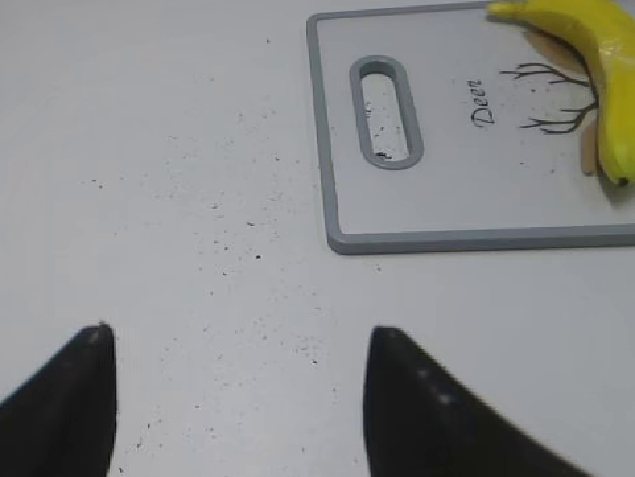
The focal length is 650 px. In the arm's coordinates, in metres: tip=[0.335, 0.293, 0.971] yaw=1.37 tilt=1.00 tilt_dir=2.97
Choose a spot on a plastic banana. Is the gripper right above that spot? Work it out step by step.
Plastic banana: pixel (586, 20)
Going straight down, the gripper lands: below the picture
Offset right in the picture ≈ 0.230 m
Offset up in the picture ≈ 0.322 m
Picture right, in the arm's axes = (cos(yaw), sin(yaw)) = (cos(1.37), sin(1.37)) = (0.199, 0.980)
Picture up, in the arm's axes = (-sin(yaw), cos(yaw)) = (-0.980, 0.199)
Move = offset right × picture right + offset up × picture up = 0.230 × (0.199, 0.980) + 0.322 × (-0.980, 0.199) = (-0.270, 0.289) m
Target = tip + move = (0.335, 0.293) + (-0.270, 0.289) = (0.065, 0.582) m
Length of the move = √((-0.270)² + 0.289²) = 0.396 m
Lined up (within 0.02 m)? 0.396 ≥ 0.02, so no
